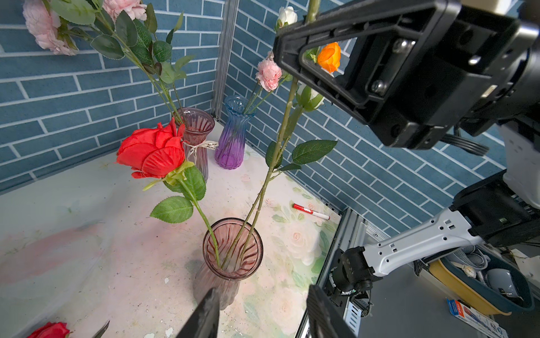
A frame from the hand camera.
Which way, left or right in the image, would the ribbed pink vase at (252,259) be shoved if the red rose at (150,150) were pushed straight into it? right
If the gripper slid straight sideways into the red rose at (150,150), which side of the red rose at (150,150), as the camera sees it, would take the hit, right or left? right
